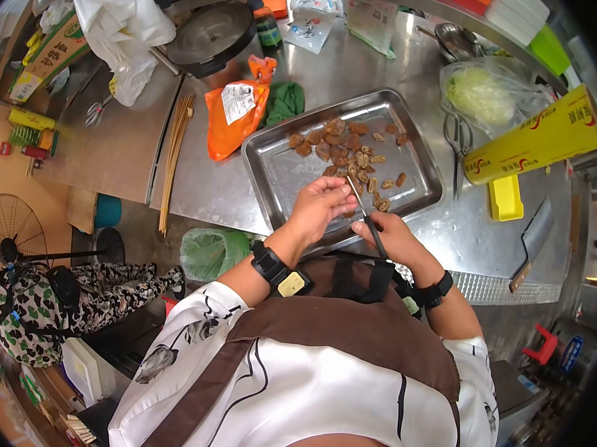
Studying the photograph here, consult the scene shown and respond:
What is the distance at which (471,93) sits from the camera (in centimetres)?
34.9

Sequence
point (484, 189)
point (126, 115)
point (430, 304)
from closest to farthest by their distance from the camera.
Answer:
1. point (430, 304)
2. point (484, 189)
3. point (126, 115)

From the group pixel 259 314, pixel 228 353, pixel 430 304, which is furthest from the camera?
pixel 430 304

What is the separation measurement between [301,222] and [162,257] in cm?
144.8

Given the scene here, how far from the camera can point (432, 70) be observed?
475 millimetres

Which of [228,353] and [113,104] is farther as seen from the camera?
[113,104]

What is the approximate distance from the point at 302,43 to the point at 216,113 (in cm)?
32.4

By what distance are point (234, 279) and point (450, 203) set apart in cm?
49.3

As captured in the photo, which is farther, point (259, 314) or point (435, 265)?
point (435, 265)

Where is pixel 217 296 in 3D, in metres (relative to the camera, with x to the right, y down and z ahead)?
(-0.113, 0.104, 0.299)

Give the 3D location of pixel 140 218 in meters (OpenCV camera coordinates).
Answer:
(-1.158, -0.032, 1.406)

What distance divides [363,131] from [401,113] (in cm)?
10.5

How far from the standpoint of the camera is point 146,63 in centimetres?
48.8

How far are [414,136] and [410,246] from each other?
279 millimetres

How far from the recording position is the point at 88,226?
1061 mm

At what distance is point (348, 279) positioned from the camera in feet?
1.074

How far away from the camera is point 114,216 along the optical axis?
139.5cm

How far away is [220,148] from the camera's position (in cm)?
49.9

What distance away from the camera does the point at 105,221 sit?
1.386 m

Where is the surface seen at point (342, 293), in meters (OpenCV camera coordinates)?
(0.057, 0.089, 0.280)

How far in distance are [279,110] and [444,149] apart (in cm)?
41.4

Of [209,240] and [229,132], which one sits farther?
[209,240]

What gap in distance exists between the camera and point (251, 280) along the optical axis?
0.316 metres
